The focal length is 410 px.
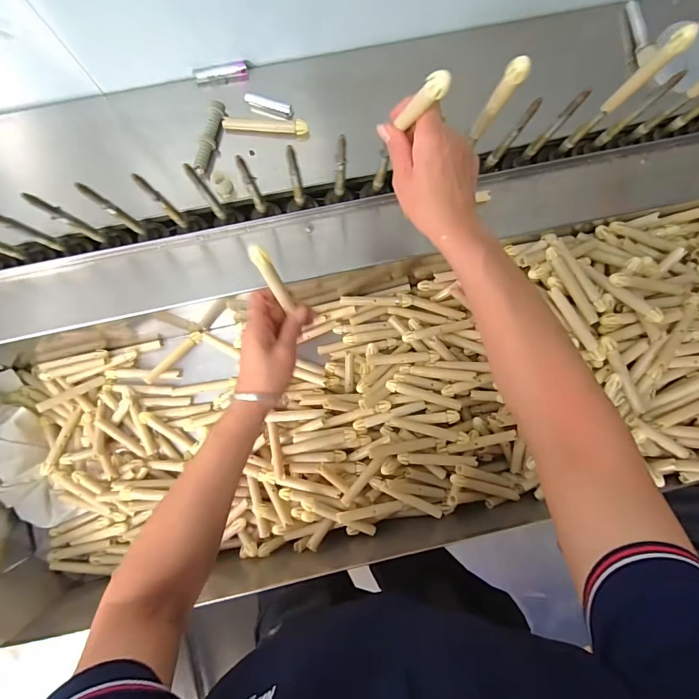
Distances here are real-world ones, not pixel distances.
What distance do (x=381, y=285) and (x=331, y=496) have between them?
1.095ft

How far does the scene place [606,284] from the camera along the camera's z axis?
1.724 ft

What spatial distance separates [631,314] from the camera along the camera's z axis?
1.737 ft

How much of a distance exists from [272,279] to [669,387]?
531mm

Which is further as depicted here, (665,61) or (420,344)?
(420,344)

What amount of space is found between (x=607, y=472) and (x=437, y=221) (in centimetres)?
23.6

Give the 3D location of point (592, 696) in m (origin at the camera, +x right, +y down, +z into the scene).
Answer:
(0.121, 0.172, 0.204)

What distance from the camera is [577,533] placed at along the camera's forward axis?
290mm

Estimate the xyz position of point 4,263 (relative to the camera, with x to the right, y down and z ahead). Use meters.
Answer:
(-0.453, -0.114, 0.538)

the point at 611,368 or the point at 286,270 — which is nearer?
the point at 611,368

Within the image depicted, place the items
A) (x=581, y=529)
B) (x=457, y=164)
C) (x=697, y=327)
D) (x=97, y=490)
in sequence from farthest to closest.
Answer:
(x=97, y=490), (x=697, y=327), (x=457, y=164), (x=581, y=529)

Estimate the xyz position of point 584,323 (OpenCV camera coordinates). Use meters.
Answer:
(0.306, -0.034, 0.534)

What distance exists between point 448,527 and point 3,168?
813 mm

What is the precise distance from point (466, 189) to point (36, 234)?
46.8 centimetres

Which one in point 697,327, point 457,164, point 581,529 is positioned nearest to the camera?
point 581,529

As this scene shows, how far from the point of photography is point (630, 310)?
1.746 ft

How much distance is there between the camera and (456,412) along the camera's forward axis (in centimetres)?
58.2

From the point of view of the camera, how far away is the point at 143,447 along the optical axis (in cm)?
64.8

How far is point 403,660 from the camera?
259 mm

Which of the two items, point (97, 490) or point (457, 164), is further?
point (97, 490)

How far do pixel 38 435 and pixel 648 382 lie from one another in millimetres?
878

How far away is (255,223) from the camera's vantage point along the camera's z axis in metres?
0.535

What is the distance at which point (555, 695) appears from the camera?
21.0cm
